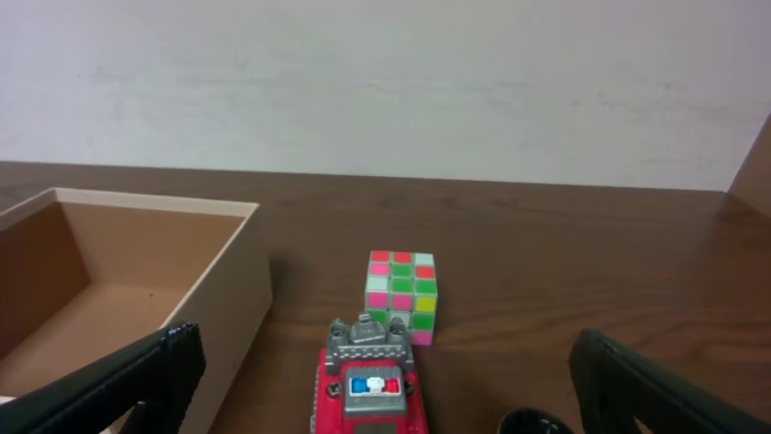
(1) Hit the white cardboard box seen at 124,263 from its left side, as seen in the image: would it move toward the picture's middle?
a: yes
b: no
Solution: a
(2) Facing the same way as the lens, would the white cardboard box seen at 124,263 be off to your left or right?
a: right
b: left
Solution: b
